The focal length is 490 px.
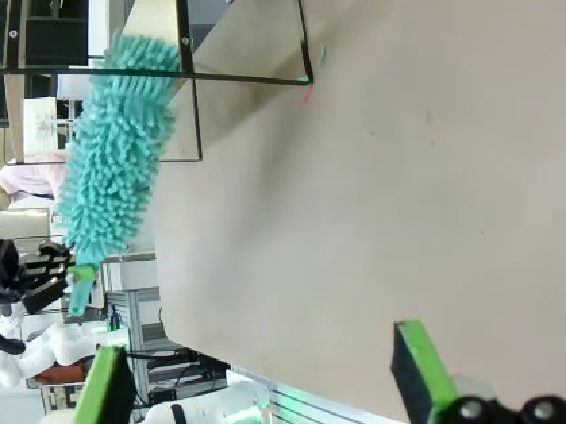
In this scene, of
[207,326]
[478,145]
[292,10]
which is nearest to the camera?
[478,145]

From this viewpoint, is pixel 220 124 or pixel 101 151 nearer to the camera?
pixel 101 151

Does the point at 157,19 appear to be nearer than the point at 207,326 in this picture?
Yes

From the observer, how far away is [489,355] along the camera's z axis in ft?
1.18

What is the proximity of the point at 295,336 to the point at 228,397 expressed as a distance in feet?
1.66

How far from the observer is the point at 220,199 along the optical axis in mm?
830

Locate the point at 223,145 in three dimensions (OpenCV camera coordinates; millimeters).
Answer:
(-100, -113, 807)

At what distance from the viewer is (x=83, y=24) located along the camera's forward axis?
5429 mm

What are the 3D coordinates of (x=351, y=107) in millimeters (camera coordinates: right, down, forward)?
(73, -109, 499)

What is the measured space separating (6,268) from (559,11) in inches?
26.50

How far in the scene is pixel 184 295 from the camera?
104.7cm

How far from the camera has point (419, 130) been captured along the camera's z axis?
16.47 inches

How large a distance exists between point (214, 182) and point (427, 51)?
525 millimetres

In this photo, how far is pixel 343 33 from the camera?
0.50 meters

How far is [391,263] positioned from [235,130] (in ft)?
1.28

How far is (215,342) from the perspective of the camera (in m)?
0.90

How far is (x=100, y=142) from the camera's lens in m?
0.50

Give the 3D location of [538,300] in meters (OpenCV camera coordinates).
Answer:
(0.188, 0.066, 0.319)

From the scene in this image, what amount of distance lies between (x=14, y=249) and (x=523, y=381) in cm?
62.8

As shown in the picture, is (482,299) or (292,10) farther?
(292,10)

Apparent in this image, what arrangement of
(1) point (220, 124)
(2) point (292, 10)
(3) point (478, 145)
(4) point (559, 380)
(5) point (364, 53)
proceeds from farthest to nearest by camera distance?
(1) point (220, 124) → (2) point (292, 10) → (5) point (364, 53) → (3) point (478, 145) → (4) point (559, 380)

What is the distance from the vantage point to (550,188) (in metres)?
0.31

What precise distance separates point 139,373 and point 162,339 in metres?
0.22
